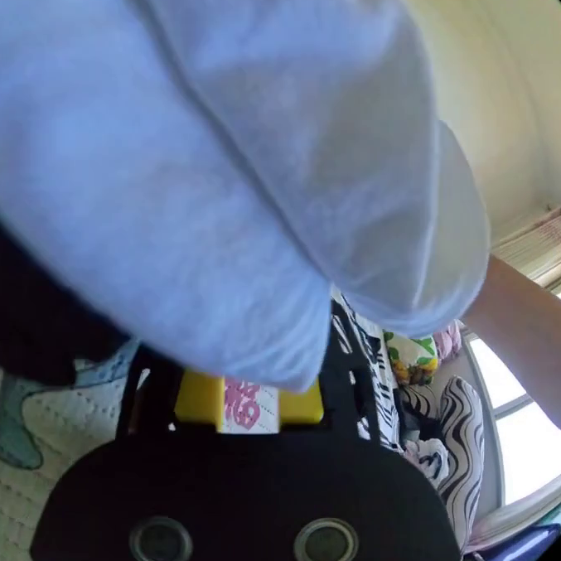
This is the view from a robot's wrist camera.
Of the point at x=242, y=451 and the point at x=453, y=365, the lower depth value goes to the point at x=242, y=451.
Of the point at x=244, y=444 and the point at x=398, y=369, the lower depth value goes to the point at x=244, y=444.
Of the point at x=421, y=398 and the point at x=331, y=389, the lower depth value goes to the point at x=331, y=389.
Looking through the camera, the point at x=308, y=437 is about 5.2 cm away.
The distance separating the point at x=398, y=369 and the point at x=453, y=365 is roughly 62.5 cm.
The Euclidean distance from the point at x=242, y=451 to the point at x=421, y=398 measures 145.6 cm.
